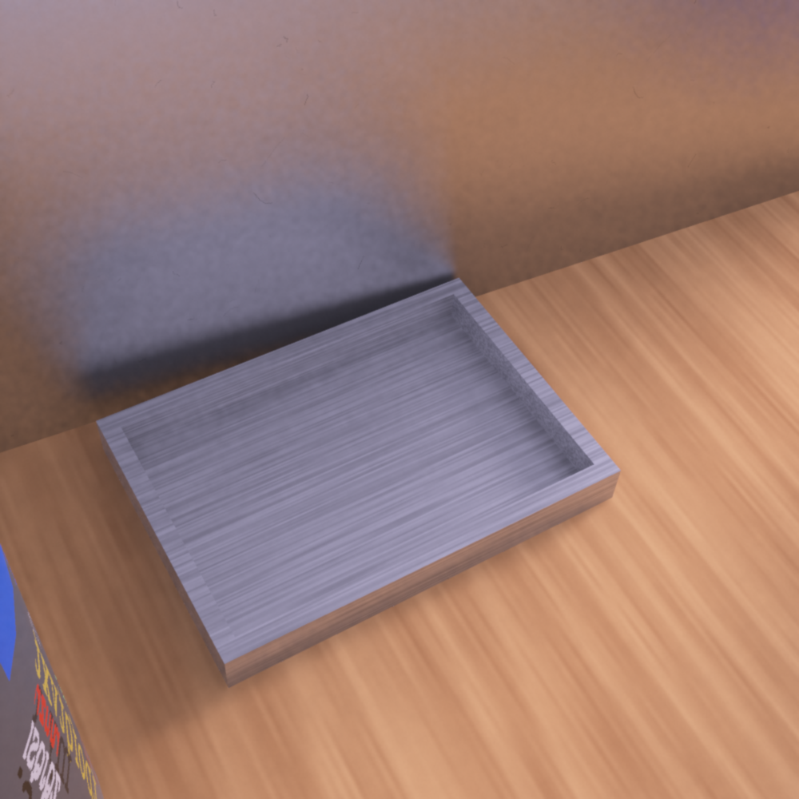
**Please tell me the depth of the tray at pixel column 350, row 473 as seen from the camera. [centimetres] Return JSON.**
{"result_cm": 28.0}

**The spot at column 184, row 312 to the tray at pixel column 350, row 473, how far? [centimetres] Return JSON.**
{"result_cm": 5.4}

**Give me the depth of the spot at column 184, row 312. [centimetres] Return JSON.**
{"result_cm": 27.6}

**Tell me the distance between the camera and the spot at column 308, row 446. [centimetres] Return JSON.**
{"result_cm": 28.4}

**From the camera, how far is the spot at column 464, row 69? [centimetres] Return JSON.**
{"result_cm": 26.0}

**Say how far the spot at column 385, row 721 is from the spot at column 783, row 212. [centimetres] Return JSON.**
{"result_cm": 19.9}

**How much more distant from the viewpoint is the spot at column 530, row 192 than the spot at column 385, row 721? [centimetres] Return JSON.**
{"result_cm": 5.6}

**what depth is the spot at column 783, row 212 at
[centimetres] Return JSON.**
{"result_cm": 34.9}

